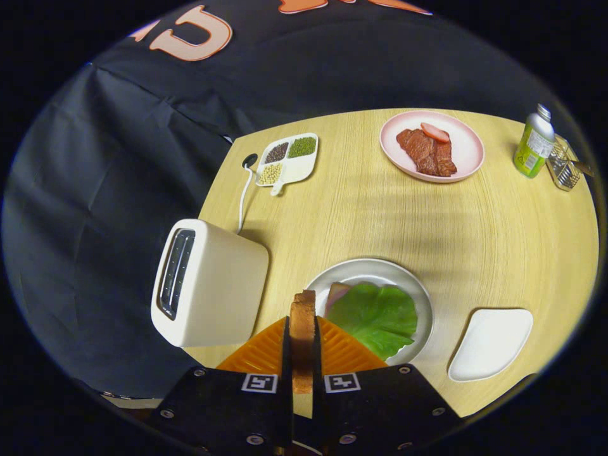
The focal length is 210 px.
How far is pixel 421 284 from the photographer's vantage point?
23.2 cm

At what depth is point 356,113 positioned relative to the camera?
0.462m

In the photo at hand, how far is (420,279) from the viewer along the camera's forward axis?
10.22 inches

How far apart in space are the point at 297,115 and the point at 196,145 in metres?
0.467

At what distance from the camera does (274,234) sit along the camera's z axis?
0.415m

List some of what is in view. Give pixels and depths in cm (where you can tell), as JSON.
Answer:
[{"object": "white tray", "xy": [490, 346]}, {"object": "grey plate", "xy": [373, 268], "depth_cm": 28.5}, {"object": "pink plate", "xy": [465, 158], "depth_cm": 27.9}, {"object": "leafy greens", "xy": [376, 315], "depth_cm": 24.4}, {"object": "wire rack", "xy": [564, 165]}, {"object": "green bottle", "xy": [532, 142]}]

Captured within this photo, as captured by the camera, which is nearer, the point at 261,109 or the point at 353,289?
the point at 353,289

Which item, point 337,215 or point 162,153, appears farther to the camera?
point 162,153

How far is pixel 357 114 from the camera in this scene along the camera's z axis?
457 millimetres

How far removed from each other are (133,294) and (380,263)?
0.916 metres

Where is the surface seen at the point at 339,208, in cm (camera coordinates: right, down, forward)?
(6.5, -4.2, 37.0)

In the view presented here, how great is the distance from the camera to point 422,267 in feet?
0.868

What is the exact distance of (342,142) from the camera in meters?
0.434

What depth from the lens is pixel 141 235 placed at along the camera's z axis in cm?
66.5

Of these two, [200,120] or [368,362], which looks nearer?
[368,362]

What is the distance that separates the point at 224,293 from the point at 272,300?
0.106m

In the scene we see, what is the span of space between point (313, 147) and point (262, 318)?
430mm

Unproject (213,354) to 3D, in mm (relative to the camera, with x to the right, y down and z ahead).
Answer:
(-219, 346, 376)
